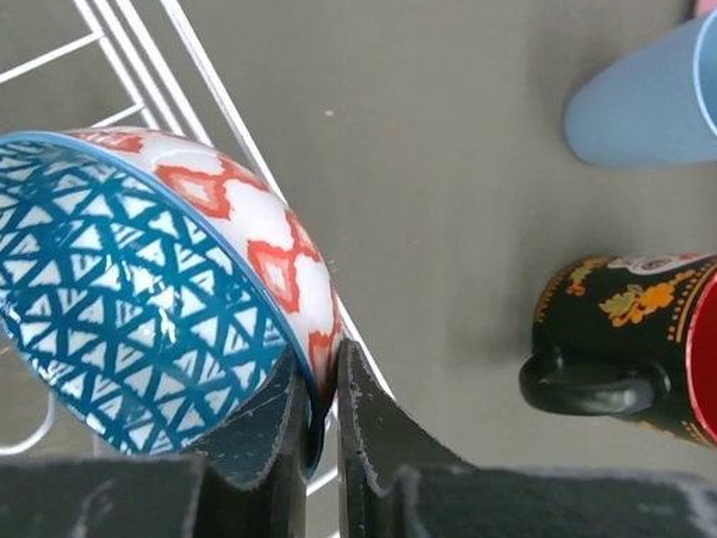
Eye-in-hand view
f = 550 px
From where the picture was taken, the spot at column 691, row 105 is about 28.1 centimeters away.
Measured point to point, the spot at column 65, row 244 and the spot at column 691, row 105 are 29.2 centimeters apart.
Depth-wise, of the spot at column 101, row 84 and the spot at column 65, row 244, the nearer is the spot at column 65, row 244.
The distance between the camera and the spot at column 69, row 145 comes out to 11.5 centimeters.
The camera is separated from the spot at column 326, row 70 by 31.2 centimeters.
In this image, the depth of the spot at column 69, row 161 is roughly 14.2 centimeters.
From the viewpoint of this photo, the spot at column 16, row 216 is 15.2 centimeters away.
